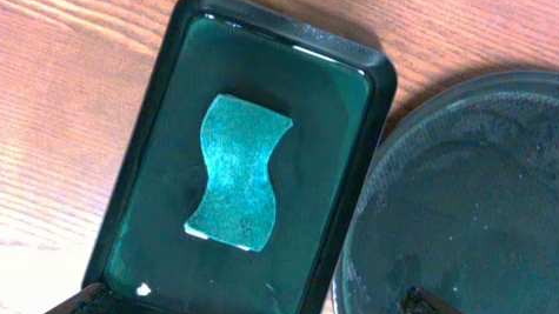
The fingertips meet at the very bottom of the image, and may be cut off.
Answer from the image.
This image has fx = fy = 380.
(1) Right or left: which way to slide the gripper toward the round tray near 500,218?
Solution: right
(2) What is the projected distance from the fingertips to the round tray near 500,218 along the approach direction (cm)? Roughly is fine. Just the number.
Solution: 23
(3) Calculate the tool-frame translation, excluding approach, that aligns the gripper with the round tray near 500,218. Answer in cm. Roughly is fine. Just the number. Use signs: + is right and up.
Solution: 23, -13
